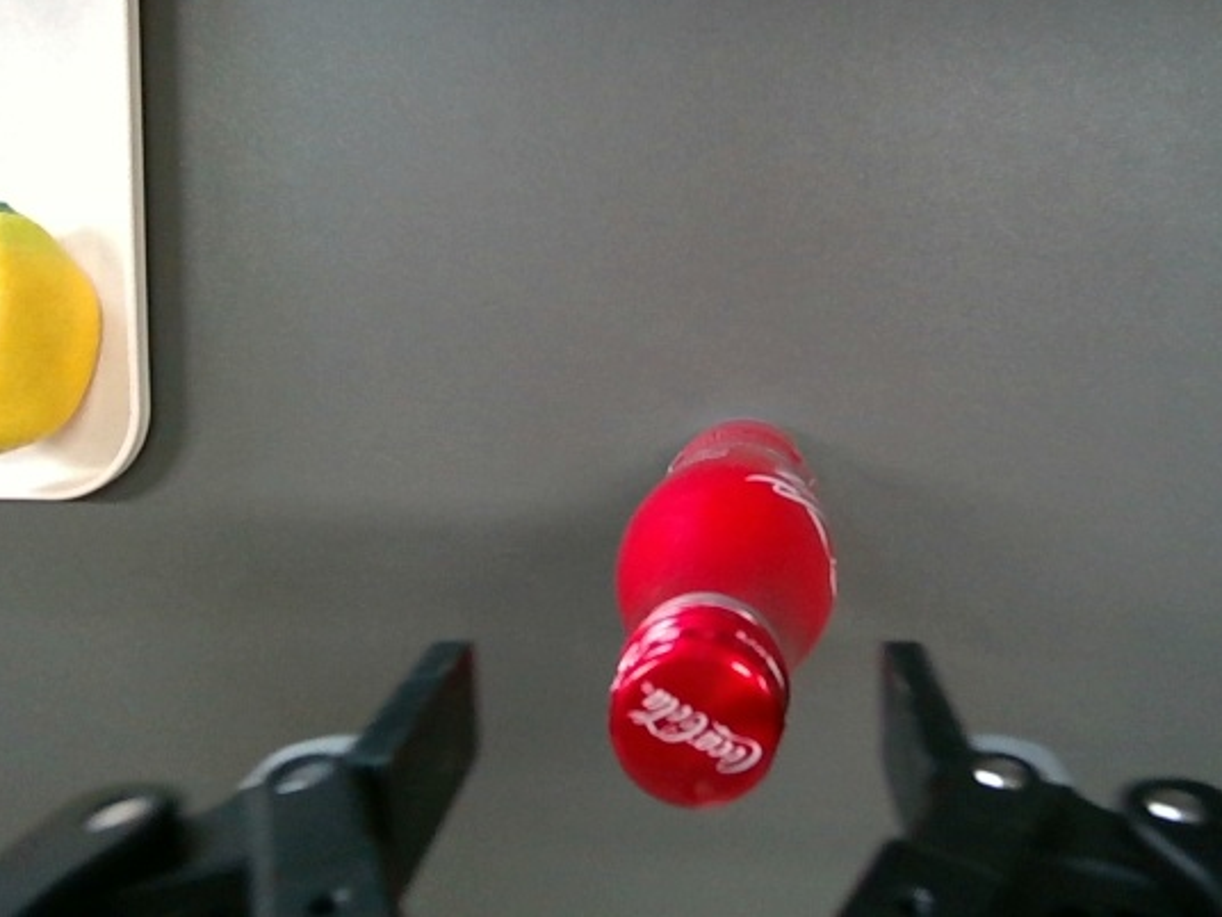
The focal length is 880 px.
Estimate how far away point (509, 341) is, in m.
0.310
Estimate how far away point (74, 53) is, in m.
0.309
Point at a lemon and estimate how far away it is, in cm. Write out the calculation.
Location: (28, 329)
Edge pixels: (42, 226), (42, 439)
Size in pixels = 439 - 226 = 213 px
Actual size ≈ 7.2 cm
Depth = focal length × actual size / size in pixels = 880 × 7.2 / 213 = 29.7 cm
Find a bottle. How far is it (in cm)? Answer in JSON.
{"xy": [723, 601], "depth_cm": 14.1}
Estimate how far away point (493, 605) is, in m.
0.313
